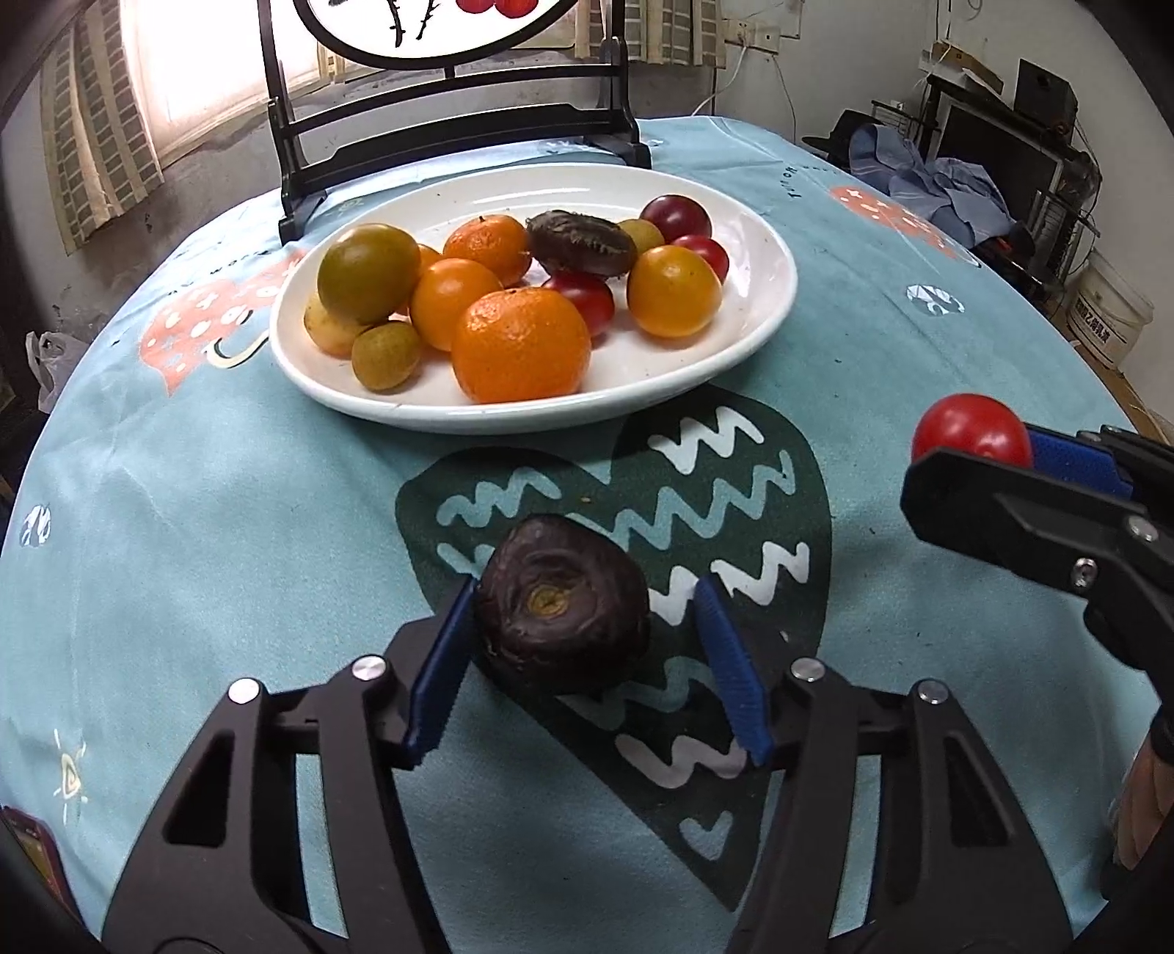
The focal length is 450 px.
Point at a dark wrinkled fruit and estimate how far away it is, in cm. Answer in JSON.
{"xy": [560, 594], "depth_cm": 9.9}
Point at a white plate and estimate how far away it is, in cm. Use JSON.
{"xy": [503, 190], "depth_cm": 27.3}
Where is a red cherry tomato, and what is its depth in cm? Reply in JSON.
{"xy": [588, 293], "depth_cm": 16.1}
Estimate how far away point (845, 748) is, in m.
0.052
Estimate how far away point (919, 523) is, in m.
0.067
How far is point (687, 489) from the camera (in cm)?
14.7
